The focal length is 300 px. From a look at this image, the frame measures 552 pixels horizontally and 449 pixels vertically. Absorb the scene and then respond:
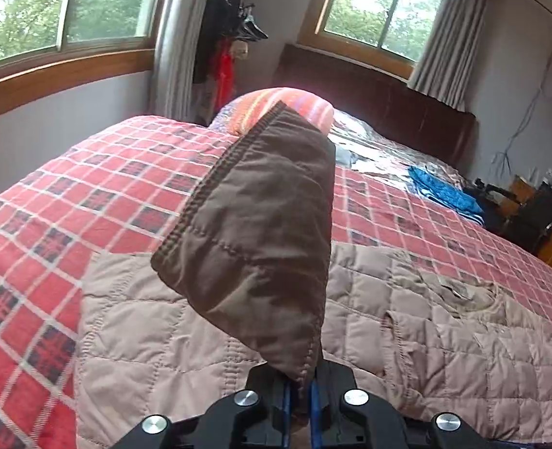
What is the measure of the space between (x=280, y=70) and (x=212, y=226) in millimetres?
2625

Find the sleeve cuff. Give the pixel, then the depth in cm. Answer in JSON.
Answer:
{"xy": [260, 243], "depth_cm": 8.9}

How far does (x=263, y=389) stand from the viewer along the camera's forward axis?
81mm

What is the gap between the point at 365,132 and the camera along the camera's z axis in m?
2.12

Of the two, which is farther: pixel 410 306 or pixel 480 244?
pixel 480 244

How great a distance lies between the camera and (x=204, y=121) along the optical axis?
6.596 feet

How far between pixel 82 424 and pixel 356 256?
1.054 ft

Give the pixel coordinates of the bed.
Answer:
(8, 273)

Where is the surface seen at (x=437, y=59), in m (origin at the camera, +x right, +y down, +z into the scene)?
(1.277, -1.414, 1.916)

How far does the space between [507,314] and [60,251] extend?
0.57m

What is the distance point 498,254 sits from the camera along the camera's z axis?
0.49m

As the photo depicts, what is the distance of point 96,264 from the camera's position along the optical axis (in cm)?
26.4

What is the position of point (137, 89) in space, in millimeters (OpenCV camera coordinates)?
(-797, -793, 1459)

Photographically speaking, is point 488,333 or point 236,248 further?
point 488,333

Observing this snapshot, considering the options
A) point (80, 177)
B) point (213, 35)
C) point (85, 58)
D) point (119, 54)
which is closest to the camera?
point (80, 177)

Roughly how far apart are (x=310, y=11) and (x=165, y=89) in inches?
59.34

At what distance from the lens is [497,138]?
2099 mm

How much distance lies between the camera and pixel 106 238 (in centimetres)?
29.7

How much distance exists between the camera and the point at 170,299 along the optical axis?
0.25m
